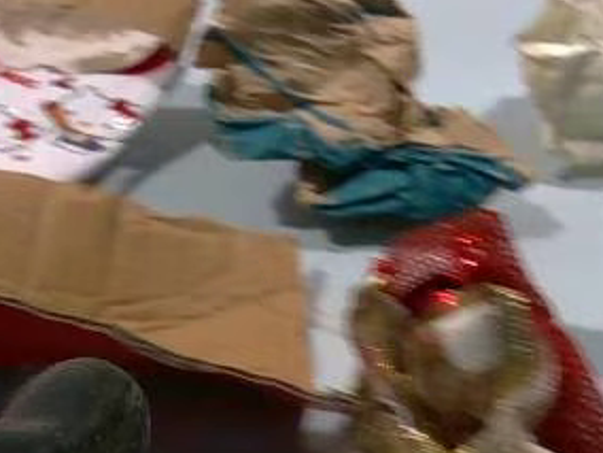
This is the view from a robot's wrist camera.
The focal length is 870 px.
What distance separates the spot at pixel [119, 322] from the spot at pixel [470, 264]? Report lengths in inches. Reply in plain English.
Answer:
A straight line from the spot at pixel [119, 322] to the spot at pixel [470, 264] would be 3.3 in long.
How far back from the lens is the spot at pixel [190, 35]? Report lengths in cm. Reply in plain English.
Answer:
In camera coordinates, the spot at pixel [190, 35] has a depth of 30.4 cm.
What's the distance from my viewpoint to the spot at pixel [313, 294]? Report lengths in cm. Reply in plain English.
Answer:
The depth of the spot at pixel [313, 294] is 21.7 cm.
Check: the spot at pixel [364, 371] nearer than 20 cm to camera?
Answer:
Yes
